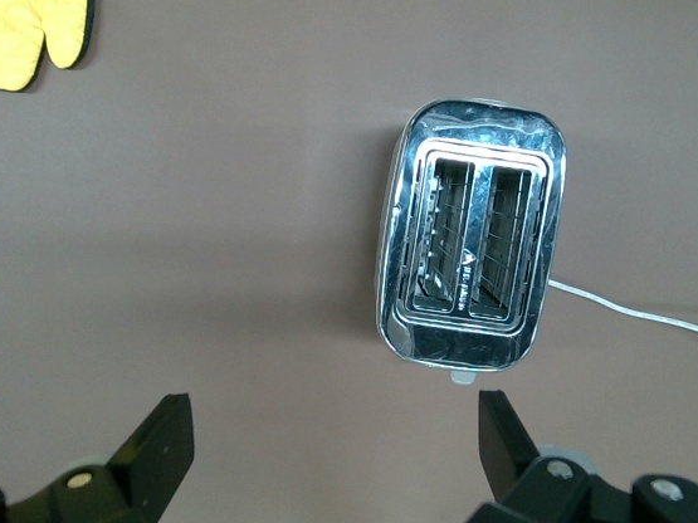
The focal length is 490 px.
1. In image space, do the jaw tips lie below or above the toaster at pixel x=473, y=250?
Below.
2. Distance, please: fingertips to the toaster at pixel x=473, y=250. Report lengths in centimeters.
Roughly 29.9 centimetres.
